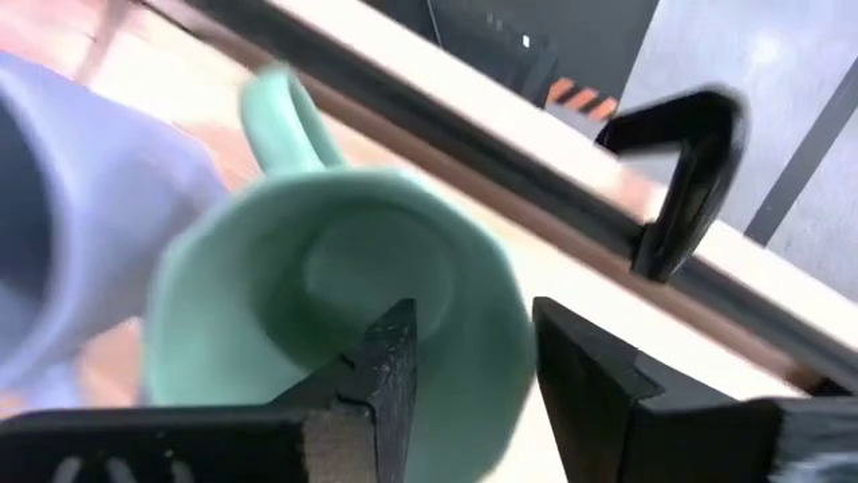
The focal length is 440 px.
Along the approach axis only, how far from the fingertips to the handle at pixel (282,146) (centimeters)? about 1.5 centimeters
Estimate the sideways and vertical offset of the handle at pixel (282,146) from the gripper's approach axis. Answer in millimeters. left: 49 millimeters, then up: 40 millimeters
